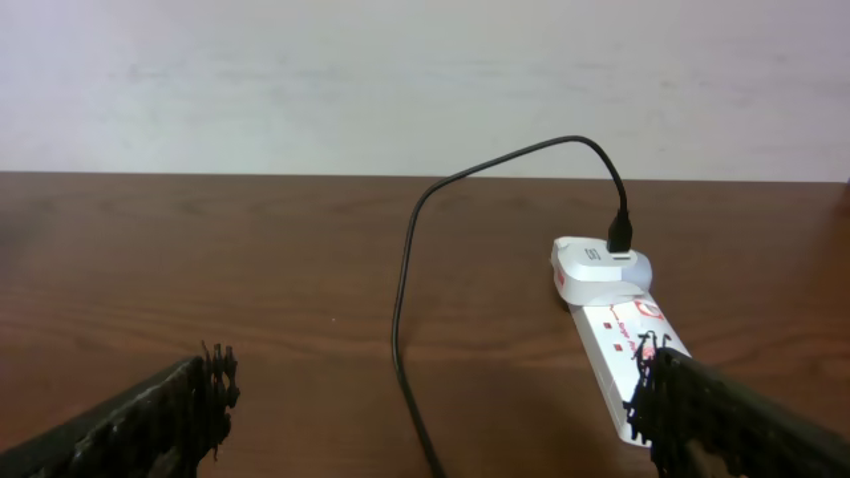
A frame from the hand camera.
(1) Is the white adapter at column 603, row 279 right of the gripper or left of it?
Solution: Right.
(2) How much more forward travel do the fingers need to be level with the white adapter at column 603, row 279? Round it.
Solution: 21 cm.
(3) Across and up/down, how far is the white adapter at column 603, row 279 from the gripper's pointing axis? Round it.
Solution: Right by 14 cm; down by 9 cm.
